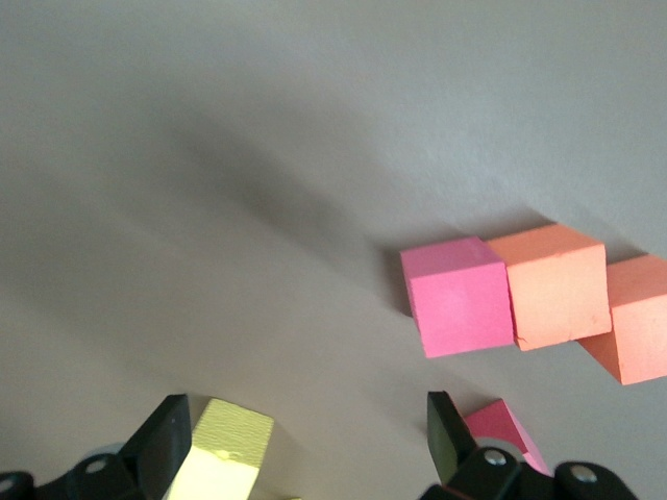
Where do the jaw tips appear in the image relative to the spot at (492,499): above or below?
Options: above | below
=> above
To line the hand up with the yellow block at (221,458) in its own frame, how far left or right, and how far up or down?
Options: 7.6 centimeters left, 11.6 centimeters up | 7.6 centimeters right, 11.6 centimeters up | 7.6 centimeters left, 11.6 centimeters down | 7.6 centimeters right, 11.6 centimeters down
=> 7.6 centimeters left, 11.6 centimeters down
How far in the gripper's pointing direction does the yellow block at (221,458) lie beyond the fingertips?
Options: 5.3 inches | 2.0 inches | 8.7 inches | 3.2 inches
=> 5.3 inches
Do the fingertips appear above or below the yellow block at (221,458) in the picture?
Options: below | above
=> above
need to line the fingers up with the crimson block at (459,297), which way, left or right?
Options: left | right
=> right
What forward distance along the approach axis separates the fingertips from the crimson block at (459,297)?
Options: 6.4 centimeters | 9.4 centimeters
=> 9.4 centimeters
